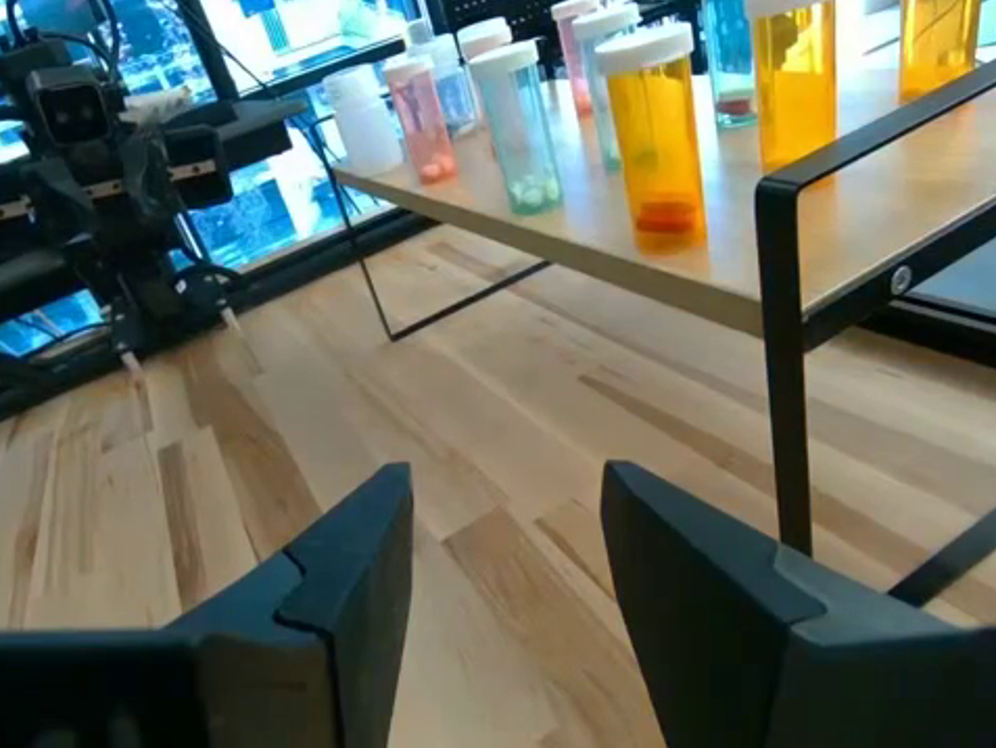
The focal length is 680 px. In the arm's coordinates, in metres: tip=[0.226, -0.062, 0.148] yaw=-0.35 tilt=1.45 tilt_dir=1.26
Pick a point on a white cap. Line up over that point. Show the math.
White cap: pixel (642, 49)
Spot straight below the gripper: below the image
Error right in the image ≈ 0.055 m
Error up in the image ≈ 0.117 m
Image right, in the arm's axes = (cos(yaw), sin(yaw)) = (cos(-0.35), sin(-0.35)) = (0.939, -0.343)
Image up, in the arm's axes = (-sin(yaw), cos(yaw)) = (0.343, 0.939)
Move = error right * image right + error up * image up = 0.055 * (0.939, -0.343) + 0.117 * (0.343, 0.939) = (0.092, 0.091) m
New position = tip + move = (0.226, -0.062) + (0.092, 0.091) = (0.318, 0.029) m
Distance to move = sqrt(0.092^2 + 0.091^2) = 0.129 m
Lined up before moving (within 0.02 m)? 0.129 >= 0.02, so no
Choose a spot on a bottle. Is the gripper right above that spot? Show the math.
Bottle: pixel (504, 69)
Spot straight below the gripper: below the image
Error right in the image ≈ 0.021 m
Error up in the image ≈ 0.190 m
Image right, in the arm's axes = (cos(yaw), sin(yaw)) = (cos(-0.35), sin(-0.35)) = (0.939, -0.343)
Image up, in the arm's axes = (-sin(yaw), cos(yaw)) = (0.343, 0.939)
Move = error right * image right + error up * image up = 0.021 * (0.939, -0.343) + 0.190 * (0.343, 0.939) = (0.085, 0.171) m
New position = tip + move = (0.226, -0.062) + (0.085, 0.171) = (0.311, 0.109) m
Distance to move = sqrt(0.085^2 + 0.171^2) = 0.191 m
Lined up (within 0.02 m)? 0.191 >= 0.02, so no
